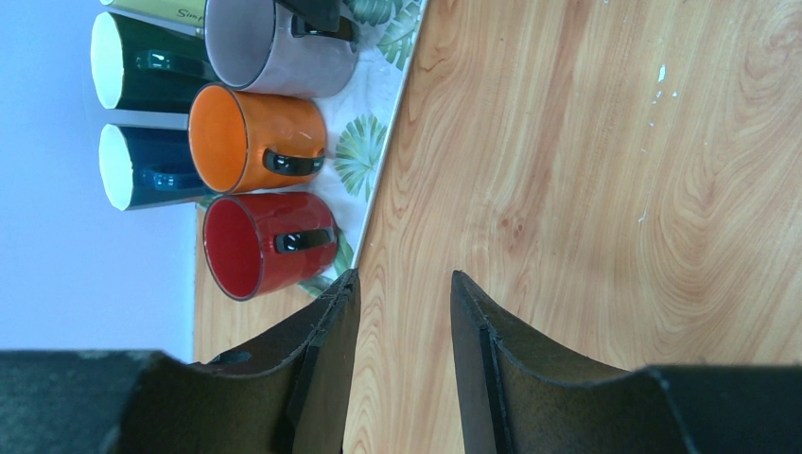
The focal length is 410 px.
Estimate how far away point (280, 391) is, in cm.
5.5
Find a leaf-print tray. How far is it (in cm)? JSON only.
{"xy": [360, 109], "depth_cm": 34.4}
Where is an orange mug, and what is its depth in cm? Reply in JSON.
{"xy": [257, 132], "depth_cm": 30.3}
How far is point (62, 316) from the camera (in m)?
0.484
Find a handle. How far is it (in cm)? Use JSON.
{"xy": [157, 61], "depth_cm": 35.2}
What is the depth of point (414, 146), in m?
0.324
